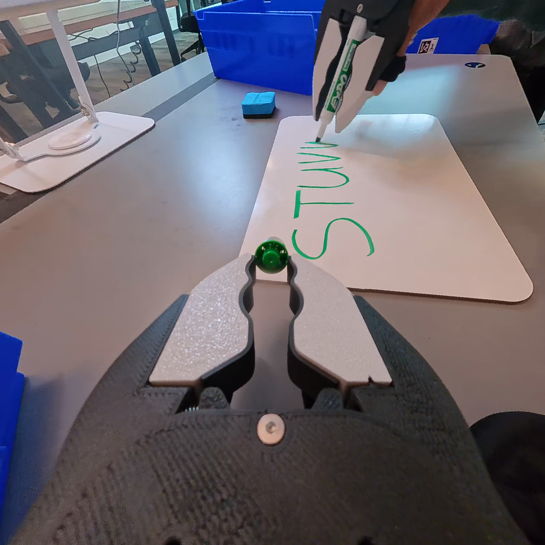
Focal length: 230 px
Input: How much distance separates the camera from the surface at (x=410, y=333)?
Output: 160 mm
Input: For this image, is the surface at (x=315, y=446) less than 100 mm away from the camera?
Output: yep
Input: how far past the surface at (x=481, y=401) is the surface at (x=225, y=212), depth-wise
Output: 115 mm
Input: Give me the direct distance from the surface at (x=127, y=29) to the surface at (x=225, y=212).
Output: 2073 mm
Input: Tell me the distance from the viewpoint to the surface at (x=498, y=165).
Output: 261 mm
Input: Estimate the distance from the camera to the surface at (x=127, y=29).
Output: 1439 mm
